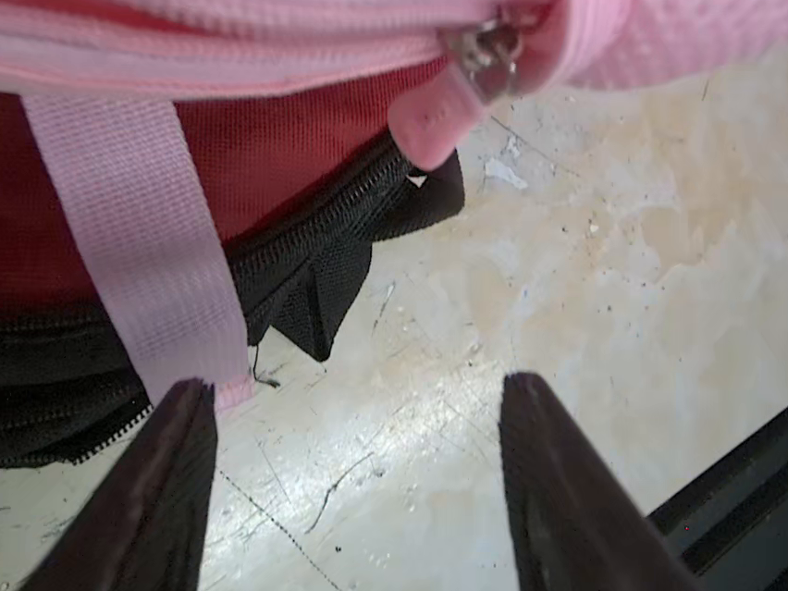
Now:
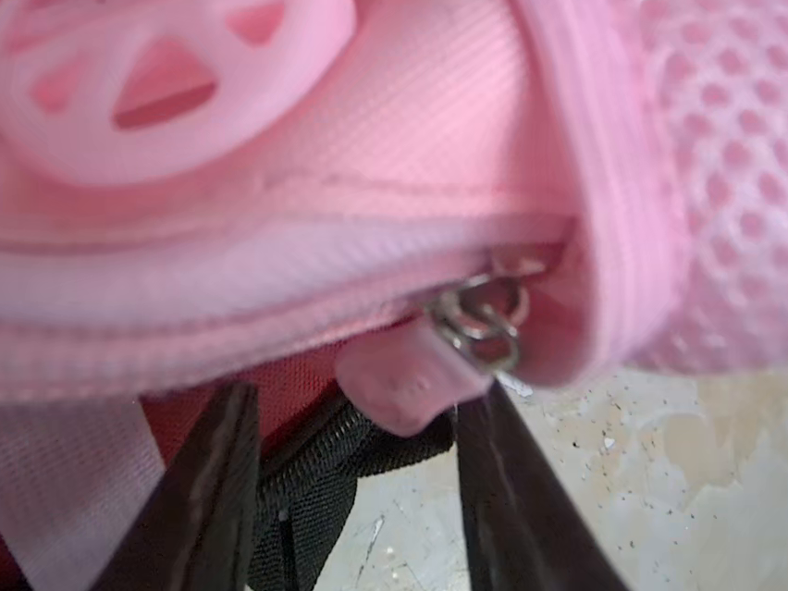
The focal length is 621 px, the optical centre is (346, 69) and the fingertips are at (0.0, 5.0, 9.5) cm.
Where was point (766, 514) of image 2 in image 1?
[727, 287]
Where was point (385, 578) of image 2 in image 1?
[396, 330]
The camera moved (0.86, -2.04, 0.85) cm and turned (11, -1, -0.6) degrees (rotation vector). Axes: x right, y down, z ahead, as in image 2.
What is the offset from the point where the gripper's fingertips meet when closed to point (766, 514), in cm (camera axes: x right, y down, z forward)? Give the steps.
In image 1: (727, 287)
Lens distortion: small, but non-square pixels can throw off triangulation
Estimated depth ≈ 25.3 cm
Right of the camera ≈ 17.2 cm
Down from the camera ≈ 17.1 cm
From the fingertips = (right, down, depth) − fingertips = (17.2, 17.1, 25.3) − (0.0, 5.0, 9.5) = (17.2, 12.1, 15.8) cm
Would closing now pinch that exact spot? no
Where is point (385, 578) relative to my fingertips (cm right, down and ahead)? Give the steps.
In image 1: (396, 330)
Lens distortion: small, but non-square pixels can throw off triangulation
Estimated depth ≈ 19.6 cm
Right of the camera ≈ 1.2 cm
Down from the camera ≈ 15.1 cm
From the fingertips = (right, down, depth) − fingertips = (1.2, 15.1, 19.6) − (0.0, 5.0, 9.5) = (1.2, 10.1, 10.1) cm
Would closing now pinch that exact spot? no
